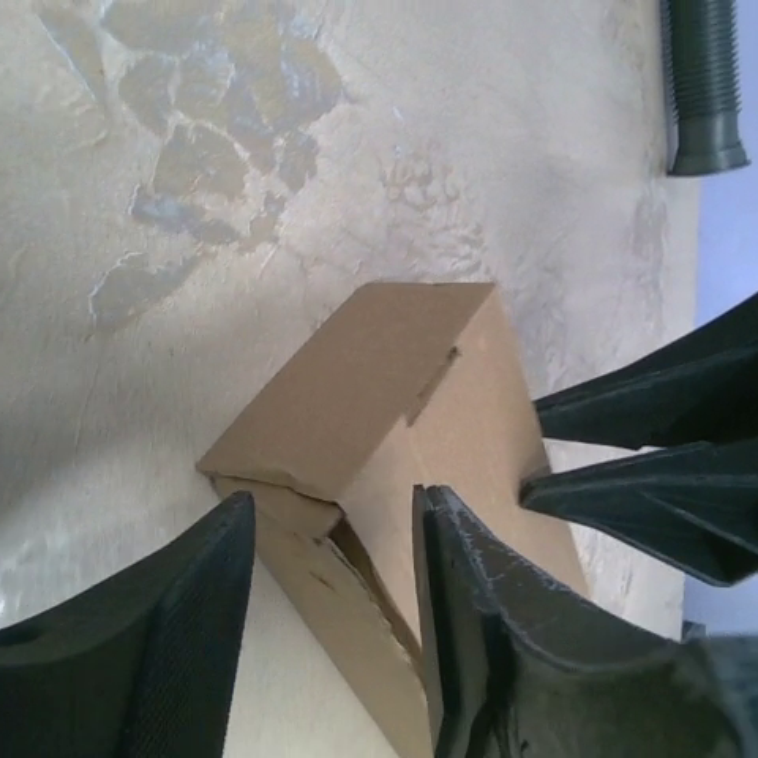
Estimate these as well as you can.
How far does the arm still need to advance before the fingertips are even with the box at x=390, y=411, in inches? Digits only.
1
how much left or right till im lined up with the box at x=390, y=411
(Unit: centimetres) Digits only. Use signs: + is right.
+1
